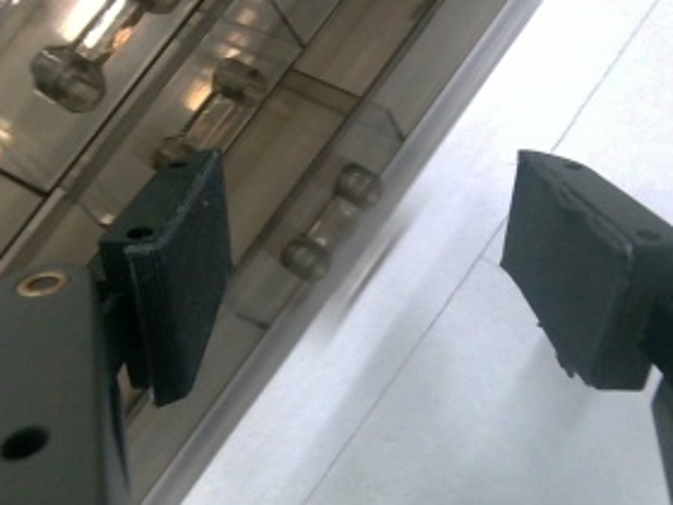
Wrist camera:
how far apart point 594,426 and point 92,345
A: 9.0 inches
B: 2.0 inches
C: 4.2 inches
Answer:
C
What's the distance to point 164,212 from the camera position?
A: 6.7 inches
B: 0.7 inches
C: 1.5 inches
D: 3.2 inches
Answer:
D
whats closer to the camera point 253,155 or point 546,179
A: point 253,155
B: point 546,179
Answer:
B
